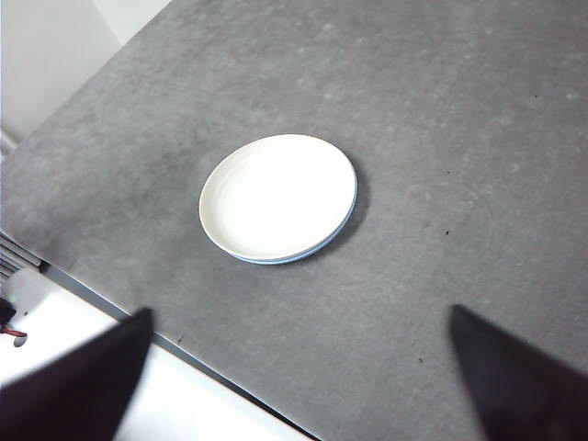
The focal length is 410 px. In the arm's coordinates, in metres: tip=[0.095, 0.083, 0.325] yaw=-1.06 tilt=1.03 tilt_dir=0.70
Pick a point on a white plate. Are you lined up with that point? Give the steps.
White plate: at (278, 197)
Where the gripper would land if lowered straight down: below the picture
Gap right in the picture ≈ -0.119 m
Gap up in the picture ≈ 0.298 m
Picture right, in the arm's axes = (cos(yaw), sin(yaw)) = (cos(-1.06), sin(-1.06)) = (0.489, -0.872)
Picture up, in the arm's axes = (-sin(yaw), cos(yaw)) = (0.872, 0.489)
Move = gap right · picture right + gap up · picture up = -0.119 · (0.489, -0.872) + 0.298 · (0.872, 0.489) = (0.202, 0.249) m
Target = tip + move = (0.095, 0.083) + (0.202, 0.249) = (0.297, 0.332) m
Length of the move = √(0.202² + 0.249²) = 0.321 m
Lined up (within 0.02 m)? 0.321 ≥ 0.02, so no
